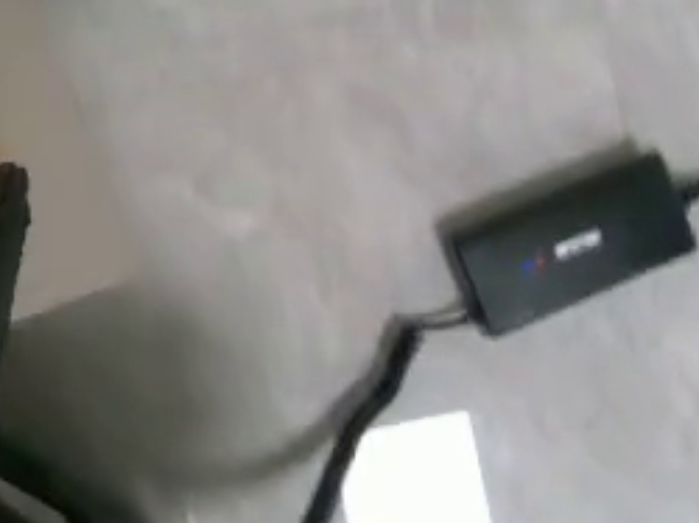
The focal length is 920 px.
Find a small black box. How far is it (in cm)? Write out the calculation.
Location: (585, 227)
Edge pixels: (459, 284), (677, 190)
Apparent size = √((677 − 459)² + (284 − 190)²) = 237 px
Real size ≈ 20.4 cm
Distance from the camera = focal length × real size / apparent size = 920 × 20.4 / 237 = 79.2 cm
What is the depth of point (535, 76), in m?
0.828
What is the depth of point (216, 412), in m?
0.797
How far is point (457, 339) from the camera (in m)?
0.808
